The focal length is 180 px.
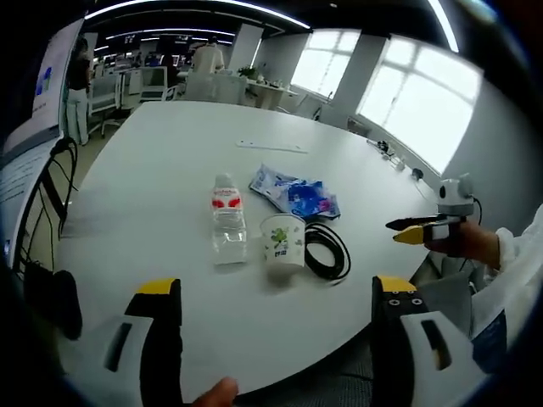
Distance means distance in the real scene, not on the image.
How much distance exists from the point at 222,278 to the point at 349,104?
10.756ft

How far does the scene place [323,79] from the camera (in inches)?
123.31

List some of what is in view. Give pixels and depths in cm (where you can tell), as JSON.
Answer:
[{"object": "blue plastic packet", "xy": [295, 195], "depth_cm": 37.4}, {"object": "thin white strip", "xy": [271, 146], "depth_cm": 61.4}, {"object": "coiled black cable", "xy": [327, 248]}, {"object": "clear water bottle", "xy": [227, 222]}, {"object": "white round table", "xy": [153, 170], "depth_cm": 33.9}, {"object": "paper cup", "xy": [283, 241], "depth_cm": 24.5}]

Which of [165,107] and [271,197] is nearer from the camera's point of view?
[271,197]

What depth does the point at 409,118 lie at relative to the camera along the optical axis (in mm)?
1820

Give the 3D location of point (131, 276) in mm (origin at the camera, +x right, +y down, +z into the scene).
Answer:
(-203, 104, 170)

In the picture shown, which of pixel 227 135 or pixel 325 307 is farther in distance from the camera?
pixel 227 135

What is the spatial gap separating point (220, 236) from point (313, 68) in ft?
14.880

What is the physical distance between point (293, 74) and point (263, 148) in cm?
465.8

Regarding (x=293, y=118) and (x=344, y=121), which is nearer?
(x=293, y=118)

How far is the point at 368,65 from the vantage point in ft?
6.747

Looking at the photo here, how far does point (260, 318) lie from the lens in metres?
0.201

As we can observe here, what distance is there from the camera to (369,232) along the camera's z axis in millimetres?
415

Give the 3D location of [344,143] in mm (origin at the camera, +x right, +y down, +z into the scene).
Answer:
(423, -367, 1030)

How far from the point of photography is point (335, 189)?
527 millimetres

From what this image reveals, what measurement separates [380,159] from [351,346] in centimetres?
126.1

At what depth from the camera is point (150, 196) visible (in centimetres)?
28.5

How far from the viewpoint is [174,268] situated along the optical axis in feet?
0.692
